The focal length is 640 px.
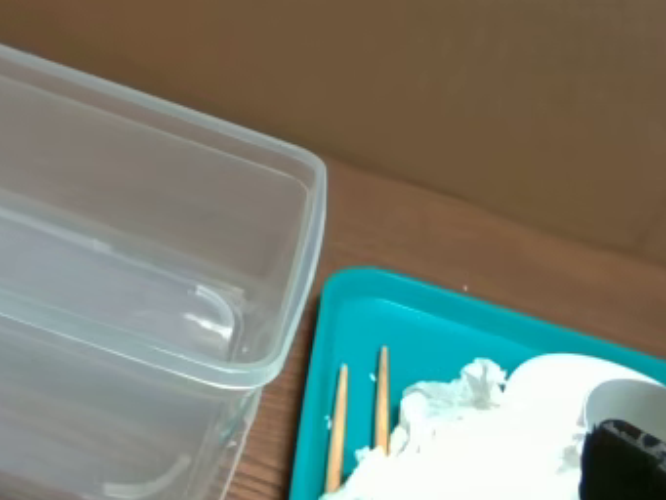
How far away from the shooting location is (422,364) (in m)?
0.395

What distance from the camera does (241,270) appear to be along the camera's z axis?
0.390m

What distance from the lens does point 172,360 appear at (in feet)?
0.622

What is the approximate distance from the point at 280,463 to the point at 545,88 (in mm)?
429

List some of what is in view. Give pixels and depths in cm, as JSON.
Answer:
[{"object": "brown cardboard wall", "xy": [440, 26], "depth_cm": 55.4}]

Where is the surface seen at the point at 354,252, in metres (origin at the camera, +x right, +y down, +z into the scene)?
(0.015, 0.002, 0.483)

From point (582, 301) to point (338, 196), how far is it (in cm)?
21.9

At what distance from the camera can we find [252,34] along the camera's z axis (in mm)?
563

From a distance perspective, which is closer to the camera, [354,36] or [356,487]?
[356,487]

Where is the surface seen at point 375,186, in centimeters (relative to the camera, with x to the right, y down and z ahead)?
(3.9, -6.0, 59.6)

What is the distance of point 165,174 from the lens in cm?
35.7

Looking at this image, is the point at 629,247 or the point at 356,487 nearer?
the point at 356,487

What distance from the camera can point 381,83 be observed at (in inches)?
22.94

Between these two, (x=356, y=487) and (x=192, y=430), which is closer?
(x=192, y=430)

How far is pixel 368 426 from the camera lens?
0.335 meters

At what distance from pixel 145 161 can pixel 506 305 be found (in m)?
0.291

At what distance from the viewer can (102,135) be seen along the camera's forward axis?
34.8 centimetres

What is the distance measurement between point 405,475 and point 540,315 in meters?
0.247
